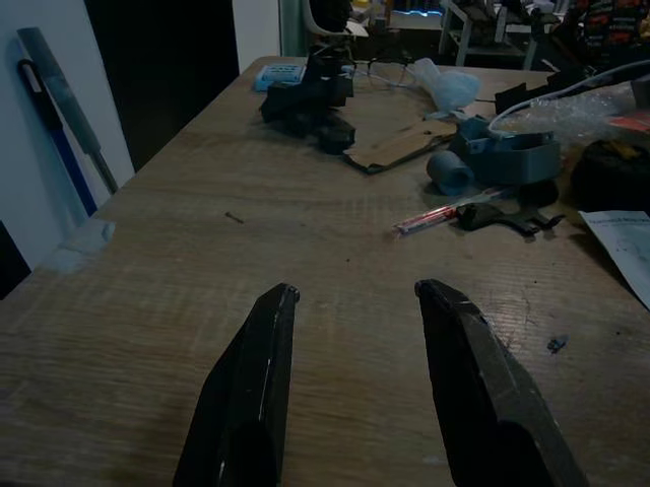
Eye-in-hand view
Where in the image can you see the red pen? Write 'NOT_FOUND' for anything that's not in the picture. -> (440, 214)
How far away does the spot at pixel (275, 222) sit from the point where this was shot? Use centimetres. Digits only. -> 30.7
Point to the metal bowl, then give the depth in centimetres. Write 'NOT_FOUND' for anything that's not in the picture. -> NOT_FOUND
